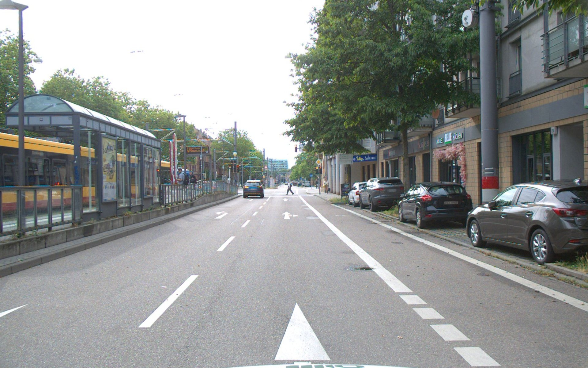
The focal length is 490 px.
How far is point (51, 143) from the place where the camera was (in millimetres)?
23242

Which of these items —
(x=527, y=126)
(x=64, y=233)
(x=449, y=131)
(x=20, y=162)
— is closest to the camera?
(x=20, y=162)

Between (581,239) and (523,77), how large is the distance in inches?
500

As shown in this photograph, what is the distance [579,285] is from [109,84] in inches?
3148

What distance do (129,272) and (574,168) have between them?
49.2 ft

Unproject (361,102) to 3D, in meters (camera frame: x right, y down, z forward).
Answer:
(2.65, -3.16, 20.94)

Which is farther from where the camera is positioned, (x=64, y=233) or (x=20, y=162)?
(x=64, y=233)

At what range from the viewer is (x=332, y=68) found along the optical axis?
2069 centimetres

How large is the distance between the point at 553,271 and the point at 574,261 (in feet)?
2.29

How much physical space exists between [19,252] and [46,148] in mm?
15368

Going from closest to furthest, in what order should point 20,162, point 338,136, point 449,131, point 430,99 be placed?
1. point 20,162
2. point 430,99
3. point 449,131
4. point 338,136

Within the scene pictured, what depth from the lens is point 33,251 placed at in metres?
9.21

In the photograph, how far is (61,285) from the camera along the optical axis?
709 centimetres

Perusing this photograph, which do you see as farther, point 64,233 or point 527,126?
point 527,126

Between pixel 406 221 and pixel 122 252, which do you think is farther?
pixel 406 221

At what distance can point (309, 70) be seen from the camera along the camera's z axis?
20.8 m

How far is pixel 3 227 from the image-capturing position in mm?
8672

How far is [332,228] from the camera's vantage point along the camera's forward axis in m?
16.6

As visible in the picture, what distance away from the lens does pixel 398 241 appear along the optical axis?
12703 mm

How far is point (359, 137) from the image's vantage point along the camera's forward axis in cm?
4000

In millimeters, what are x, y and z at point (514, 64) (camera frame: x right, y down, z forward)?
(8895, -4590, 20429)

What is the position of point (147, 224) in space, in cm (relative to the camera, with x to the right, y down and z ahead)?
(-493, 134, 1612)

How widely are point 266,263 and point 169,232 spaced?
634 centimetres
